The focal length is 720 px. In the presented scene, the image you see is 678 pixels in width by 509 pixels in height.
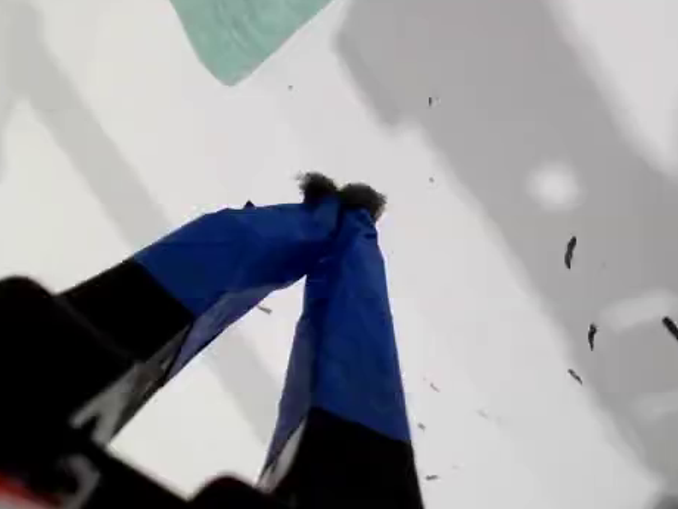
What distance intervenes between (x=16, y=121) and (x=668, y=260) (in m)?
0.29

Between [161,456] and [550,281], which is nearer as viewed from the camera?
[550,281]

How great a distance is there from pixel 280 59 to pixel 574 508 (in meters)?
0.19

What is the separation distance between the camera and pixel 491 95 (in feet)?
0.70

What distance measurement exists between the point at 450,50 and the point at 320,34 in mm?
45

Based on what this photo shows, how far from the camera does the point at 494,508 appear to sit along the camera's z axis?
0.28m

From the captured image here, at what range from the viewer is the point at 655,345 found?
0.22 metres

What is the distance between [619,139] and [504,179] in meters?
0.04

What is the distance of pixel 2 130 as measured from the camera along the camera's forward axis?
35.0 cm

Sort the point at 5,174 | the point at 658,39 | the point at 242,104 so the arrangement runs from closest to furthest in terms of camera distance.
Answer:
the point at 658,39 → the point at 242,104 → the point at 5,174

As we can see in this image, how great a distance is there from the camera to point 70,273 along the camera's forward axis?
36.7 cm

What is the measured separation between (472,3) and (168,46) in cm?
12.2

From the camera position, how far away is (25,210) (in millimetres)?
365

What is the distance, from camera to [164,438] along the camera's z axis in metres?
0.39

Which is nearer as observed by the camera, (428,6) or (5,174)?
(428,6)

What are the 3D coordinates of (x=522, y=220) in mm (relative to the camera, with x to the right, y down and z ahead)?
(57, -11, 226)

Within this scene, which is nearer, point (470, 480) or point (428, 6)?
point (428, 6)

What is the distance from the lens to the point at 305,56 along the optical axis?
0.24 meters

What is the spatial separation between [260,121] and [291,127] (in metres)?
0.01

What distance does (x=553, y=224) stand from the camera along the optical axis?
8.73 inches

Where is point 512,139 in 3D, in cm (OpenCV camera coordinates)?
(5.1, -3.4, 21.6)

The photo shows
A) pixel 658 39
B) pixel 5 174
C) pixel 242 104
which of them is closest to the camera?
pixel 658 39

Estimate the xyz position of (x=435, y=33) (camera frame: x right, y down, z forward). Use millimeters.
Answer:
(28, -65, 213)
